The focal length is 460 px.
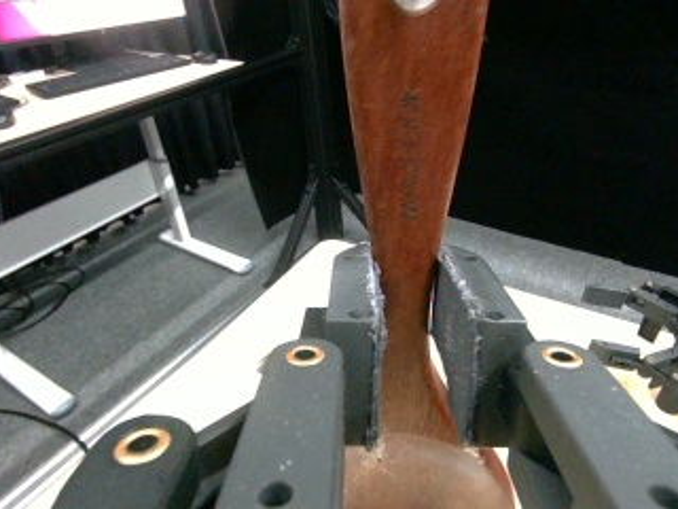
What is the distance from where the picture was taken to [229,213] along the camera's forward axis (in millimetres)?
2303

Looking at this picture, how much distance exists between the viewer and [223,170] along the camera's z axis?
2.70 meters

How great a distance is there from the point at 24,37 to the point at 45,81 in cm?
16.3

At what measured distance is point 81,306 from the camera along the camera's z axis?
1.78 metres

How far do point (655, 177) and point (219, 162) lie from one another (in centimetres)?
219.8

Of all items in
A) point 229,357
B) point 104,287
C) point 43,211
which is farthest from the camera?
point 104,287

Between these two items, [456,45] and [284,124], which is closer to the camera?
[456,45]

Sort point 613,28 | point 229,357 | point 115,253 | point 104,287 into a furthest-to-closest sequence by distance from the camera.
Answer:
point 115,253, point 104,287, point 613,28, point 229,357

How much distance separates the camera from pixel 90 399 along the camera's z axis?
1.41 meters

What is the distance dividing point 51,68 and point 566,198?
1.64 metres

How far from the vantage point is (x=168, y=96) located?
1.20 m

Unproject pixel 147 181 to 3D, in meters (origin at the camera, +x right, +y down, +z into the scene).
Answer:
(-0.771, -0.296, 1.900)

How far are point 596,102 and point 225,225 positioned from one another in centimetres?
166.1

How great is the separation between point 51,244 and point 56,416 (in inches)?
23.87

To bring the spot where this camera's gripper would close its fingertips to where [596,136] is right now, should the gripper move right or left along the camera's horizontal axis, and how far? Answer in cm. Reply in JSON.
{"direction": "right", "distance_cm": 58.9}

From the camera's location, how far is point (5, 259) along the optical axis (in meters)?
1.53

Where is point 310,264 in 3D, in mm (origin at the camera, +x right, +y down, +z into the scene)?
(-43, 15, 714)

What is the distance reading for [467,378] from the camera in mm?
78

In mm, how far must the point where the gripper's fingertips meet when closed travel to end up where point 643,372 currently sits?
380

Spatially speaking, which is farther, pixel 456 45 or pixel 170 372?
pixel 170 372

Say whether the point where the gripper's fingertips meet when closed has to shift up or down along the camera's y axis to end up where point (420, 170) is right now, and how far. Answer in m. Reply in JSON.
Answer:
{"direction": "up", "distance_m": 0.023}

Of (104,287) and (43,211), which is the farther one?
(104,287)

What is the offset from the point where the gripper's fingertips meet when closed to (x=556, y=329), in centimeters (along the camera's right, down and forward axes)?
(25.4, 8.6, 44.3)

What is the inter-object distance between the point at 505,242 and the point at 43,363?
5.538 feet

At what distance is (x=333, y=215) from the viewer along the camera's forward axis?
1.76 meters

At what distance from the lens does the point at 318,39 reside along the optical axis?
1.25 metres

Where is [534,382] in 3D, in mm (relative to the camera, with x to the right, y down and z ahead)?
(28, 18, 64)
